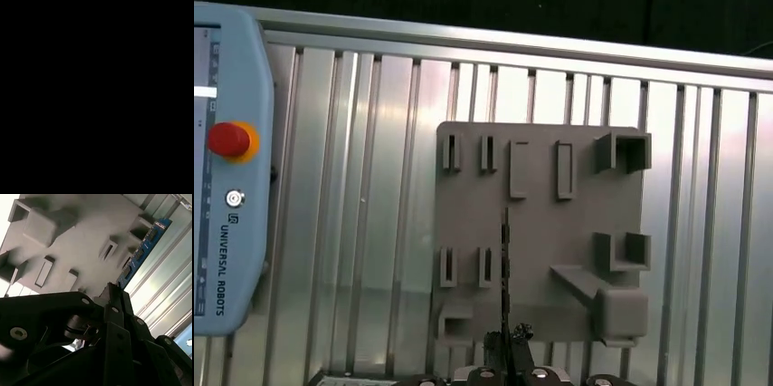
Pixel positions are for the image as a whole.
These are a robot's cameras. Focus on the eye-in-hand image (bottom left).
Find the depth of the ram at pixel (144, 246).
Roughly 15.8 cm.
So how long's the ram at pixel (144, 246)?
around 6.4 cm
